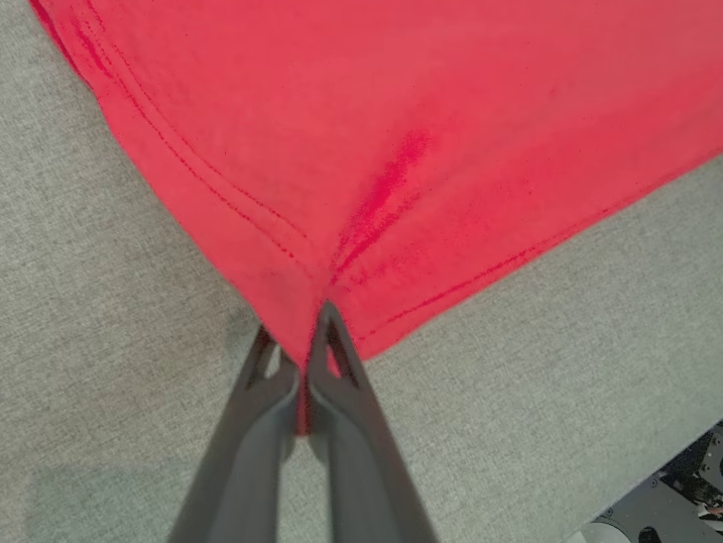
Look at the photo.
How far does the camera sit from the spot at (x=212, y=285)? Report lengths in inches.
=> 7.3 in
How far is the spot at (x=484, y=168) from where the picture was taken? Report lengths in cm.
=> 21.3 cm
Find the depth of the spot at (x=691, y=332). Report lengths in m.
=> 0.273 m
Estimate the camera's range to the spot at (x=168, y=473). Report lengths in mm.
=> 176 mm
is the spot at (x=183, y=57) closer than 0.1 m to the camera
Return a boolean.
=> false
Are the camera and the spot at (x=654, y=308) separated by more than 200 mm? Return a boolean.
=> true
